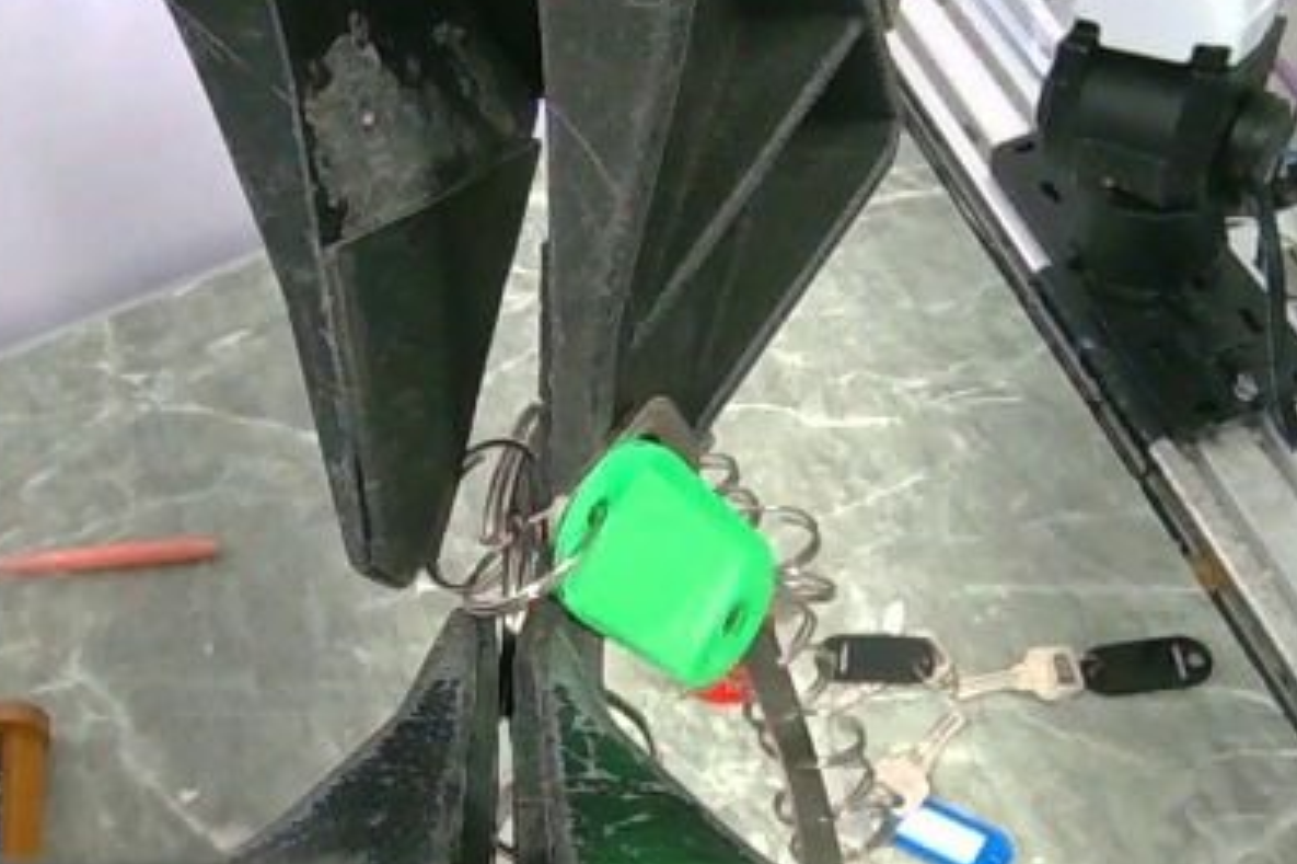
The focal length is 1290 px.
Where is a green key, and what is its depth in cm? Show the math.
Pixel: (671, 579)
Edges: (572, 504), (763, 619)
Size in pixels = sqrt((763 - 572)^2 + (619 - 504)^2) = 223 px
Real size: about 2.7 cm
Distance from the camera = focal length * real size / size in pixels = 1290 * 2.7 / 223 = 15.6 cm
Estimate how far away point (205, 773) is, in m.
0.607
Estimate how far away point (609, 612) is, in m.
0.145
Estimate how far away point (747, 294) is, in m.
0.167
